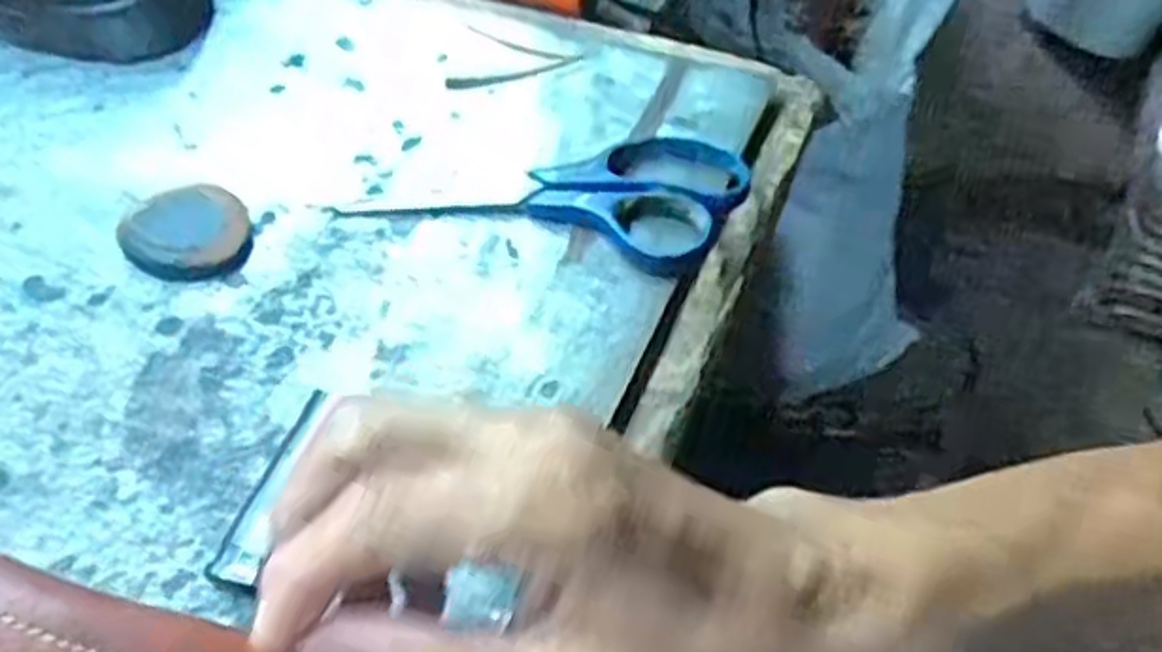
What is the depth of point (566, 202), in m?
0.469
